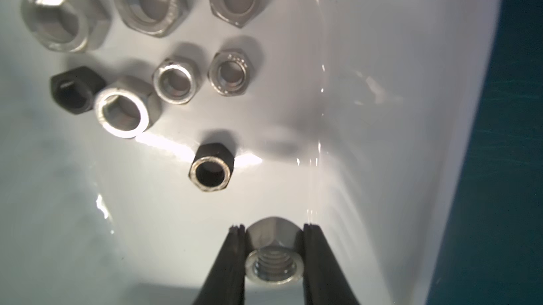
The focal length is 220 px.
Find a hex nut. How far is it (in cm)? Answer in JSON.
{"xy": [213, 162], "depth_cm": 11.4}
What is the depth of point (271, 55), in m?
0.103
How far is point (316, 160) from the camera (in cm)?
12.4
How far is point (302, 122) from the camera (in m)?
0.116
